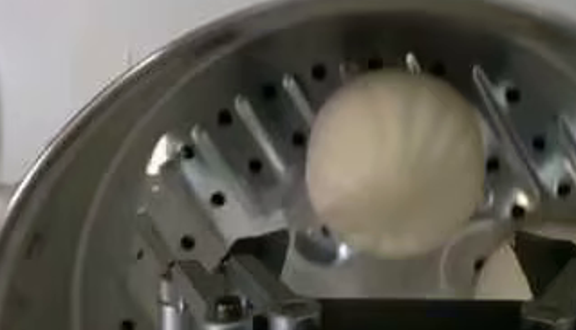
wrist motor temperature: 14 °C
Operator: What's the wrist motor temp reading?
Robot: 14 °C
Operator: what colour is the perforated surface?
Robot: Silver-grey
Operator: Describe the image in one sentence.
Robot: A gripper is positioned over a perforated metal steamer holding a pale, round, pleated bun, with part of another pale item at the lower right.
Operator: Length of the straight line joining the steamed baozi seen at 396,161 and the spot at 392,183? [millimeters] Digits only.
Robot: 8
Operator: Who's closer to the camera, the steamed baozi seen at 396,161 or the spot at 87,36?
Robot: steamed baozi seen at 396,161
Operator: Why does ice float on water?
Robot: Ice is less dense than liquid water because its molecules are spaced further apart when frozen.
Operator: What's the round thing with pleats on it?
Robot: It looks like a steamed bun.
